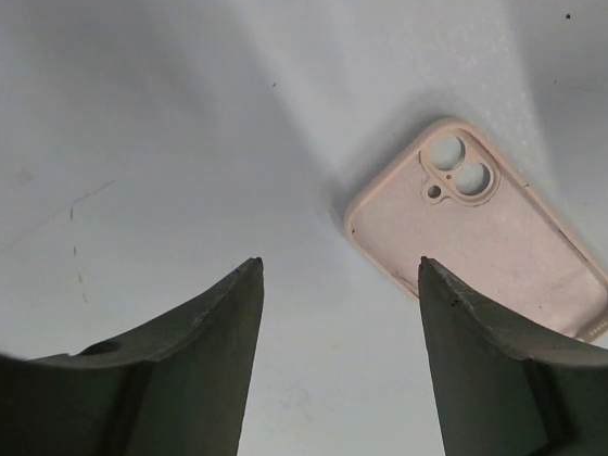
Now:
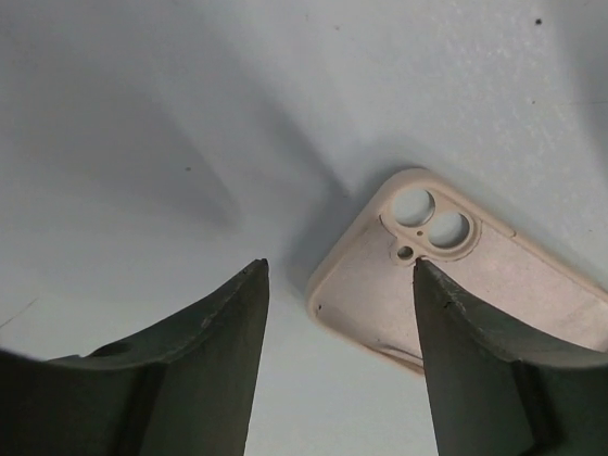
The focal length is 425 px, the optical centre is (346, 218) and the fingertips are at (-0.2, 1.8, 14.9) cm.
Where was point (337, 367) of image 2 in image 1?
[356, 294]
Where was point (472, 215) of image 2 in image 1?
[494, 168]
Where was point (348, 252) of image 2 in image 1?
[386, 183]
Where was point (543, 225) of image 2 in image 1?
[550, 189]
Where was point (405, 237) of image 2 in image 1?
[436, 177]
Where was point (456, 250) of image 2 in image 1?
[476, 197]
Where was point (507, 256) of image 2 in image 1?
[517, 211]
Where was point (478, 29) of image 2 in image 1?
[521, 13]
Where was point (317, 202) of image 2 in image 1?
[366, 136]
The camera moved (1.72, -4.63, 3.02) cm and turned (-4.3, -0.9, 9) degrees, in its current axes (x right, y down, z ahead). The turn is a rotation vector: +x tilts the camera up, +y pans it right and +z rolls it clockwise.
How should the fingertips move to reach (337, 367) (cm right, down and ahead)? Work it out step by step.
Match in image 1: (356, 294)
Lens distortion: small
Corrected for the turn = (356, 294) rotated by (4.3, 0.9, -9) degrees = (372, 259)
Shift in y = 259 - 367 = -108 px
Pixels from centre = 259 - 218 = 41 px
Depth = (focal length · move down - pixels from centre · move ahead) / shift = (425 · (-4.63) - 41 · 3.02) / (-108) = (-1967.75 - 123.82) / (-108) = -2091.57 / (-108) = 19.4 cm
Right of the camera = (x - centre x) · depth / focal length = (337 - 346) · 19.4 / 425 = -0.4 cm
Down from the camera = (y - centre y) · depth / focal length = (367 - 218) · 19.4 / 425 = 6.8 cm
From the fingertips = (right, down, depth) - fingertips = (-0.4, 6.8, 19.4) - (-0.2, 1.8, 14.9) = (-0.2, 5.0, 4.5) cm
Would closing now pinch that exact spot? no
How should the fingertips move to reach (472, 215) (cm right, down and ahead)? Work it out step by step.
Match in image 1: (494, 168)
Lens distortion: small
Corrected for the turn = (494, 168) rotated by (4.3, 0.9, -9) degrees = (491, 111)
Shift in y = 111 - 215 = -104 px
Pixels from centre = 111 - 218 = -107 px
Depth = (focal length · move down - pixels from centre · move ahead) / shift = (425 · (-4.63) - (-107) · 3.02) / (-104) = (-1967.75 - (-323.14)) / (-104) = -1644.61 / (-104) = 15.8 cm
Right of the camera = (x - centre x) · depth / focal length = (472 - 346) · 15.8 / 425 = 4.7 cm
Down from the camera = (y - centre y) · depth / focal length = (215 - 218) · 15.8 / 425 = -0.1 cm
From the fingertips = (right, down, depth) - fingertips = (4.7, -0.1, 15.8) - (-0.2, 1.8, 14.9) = (4.9, -1.9, 0.9) cm
Would closing now pinch that exact spot? no
